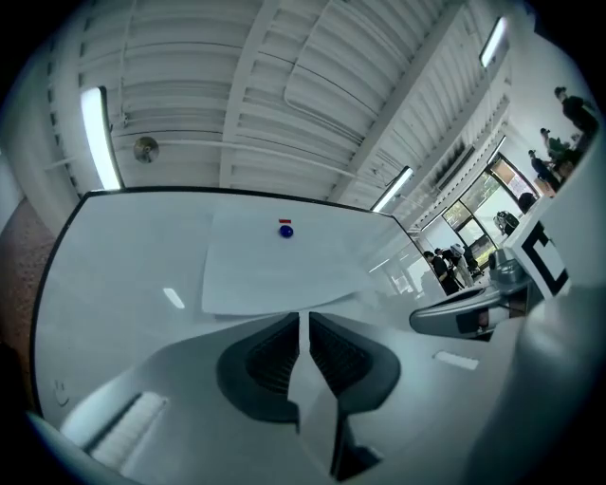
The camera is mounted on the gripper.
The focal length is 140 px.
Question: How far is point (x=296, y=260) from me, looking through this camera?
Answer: 27 cm.

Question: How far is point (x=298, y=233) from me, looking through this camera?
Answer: 32 cm.

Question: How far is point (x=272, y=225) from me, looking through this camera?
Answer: 30 cm.

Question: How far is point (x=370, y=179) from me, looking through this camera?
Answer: 202 cm.

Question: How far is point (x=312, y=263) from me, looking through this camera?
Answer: 28 cm.

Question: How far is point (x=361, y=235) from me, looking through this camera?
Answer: 43 cm.

